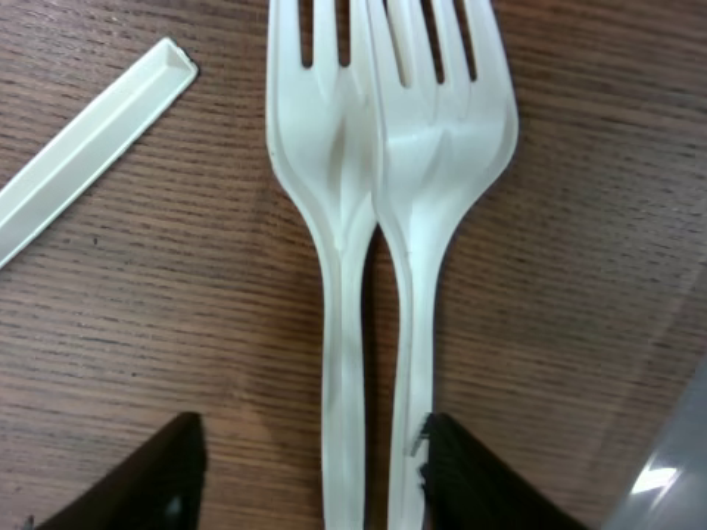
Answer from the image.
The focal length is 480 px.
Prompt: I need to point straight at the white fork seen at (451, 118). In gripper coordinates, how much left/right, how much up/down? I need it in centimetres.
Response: right by 2.7; up by 5.7

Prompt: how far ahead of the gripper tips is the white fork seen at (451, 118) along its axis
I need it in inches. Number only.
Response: 1.1

